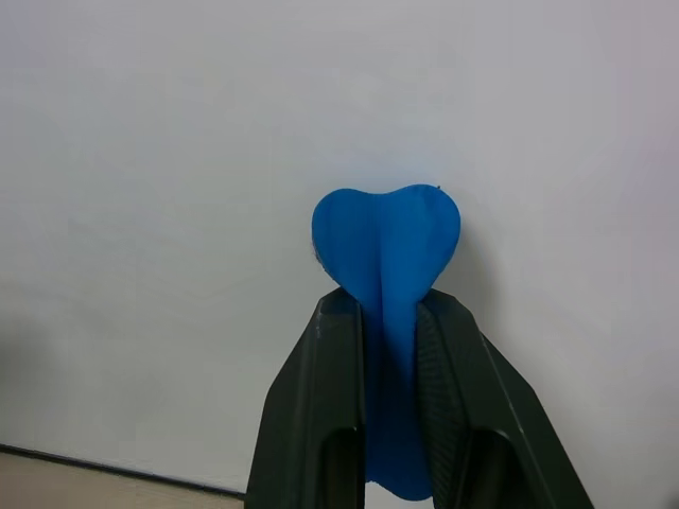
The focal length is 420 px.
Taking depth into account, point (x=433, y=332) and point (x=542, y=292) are 61 mm apart.
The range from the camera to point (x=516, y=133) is 104 mm.
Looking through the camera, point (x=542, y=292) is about 120 mm away.
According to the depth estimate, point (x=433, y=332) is 76 mm from the camera.
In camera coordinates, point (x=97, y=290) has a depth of 139 mm.
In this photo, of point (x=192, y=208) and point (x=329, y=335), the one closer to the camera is point (x=329, y=335).
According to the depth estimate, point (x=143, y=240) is 129 mm from the camera.
